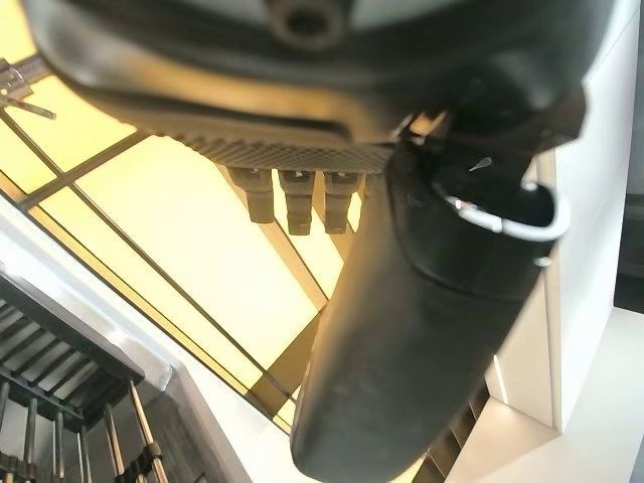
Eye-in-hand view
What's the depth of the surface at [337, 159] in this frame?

Around 6.9 centimeters

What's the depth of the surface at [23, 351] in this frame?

Around 34.5 centimeters

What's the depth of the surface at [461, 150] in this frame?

Around 5.1 centimeters

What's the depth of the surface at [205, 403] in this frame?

Around 42.5 centimeters

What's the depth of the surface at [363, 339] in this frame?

Around 6.3 centimeters

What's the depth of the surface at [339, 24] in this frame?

Around 3.7 centimeters

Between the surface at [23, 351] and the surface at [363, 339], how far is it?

Around 46.4 centimeters

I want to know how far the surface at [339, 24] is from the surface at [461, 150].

Around 2.7 centimeters

